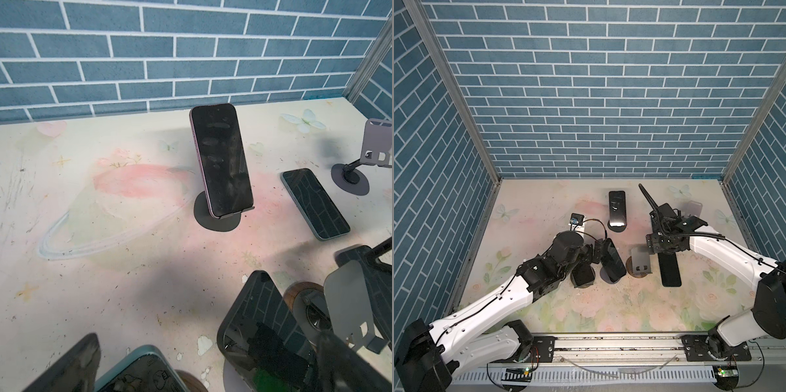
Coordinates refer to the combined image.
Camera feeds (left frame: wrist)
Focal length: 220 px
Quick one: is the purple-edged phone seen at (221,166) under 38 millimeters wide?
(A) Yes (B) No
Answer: B
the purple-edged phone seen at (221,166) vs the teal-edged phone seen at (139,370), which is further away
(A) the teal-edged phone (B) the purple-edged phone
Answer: B
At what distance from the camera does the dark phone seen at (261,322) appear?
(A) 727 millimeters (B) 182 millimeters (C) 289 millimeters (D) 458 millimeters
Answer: B
